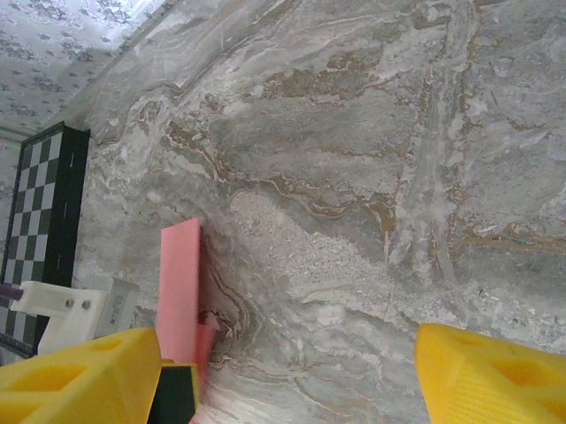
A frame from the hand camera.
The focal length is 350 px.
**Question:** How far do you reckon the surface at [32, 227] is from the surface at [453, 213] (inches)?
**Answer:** The direct distance between the surface at [32, 227] and the surface at [453, 213] works out to 24 inches.

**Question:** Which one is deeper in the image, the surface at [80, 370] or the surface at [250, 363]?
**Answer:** Of the surface at [250, 363] and the surface at [80, 370], the more distant from the viewpoint is the surface at [250, 363].

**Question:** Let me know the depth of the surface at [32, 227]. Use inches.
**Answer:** In this image, the depth of the surface at [32, 227] is roughly 22 inches.

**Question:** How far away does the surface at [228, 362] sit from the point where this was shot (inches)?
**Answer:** The camera is separated from the surface at [228, 362] by 13 inches.

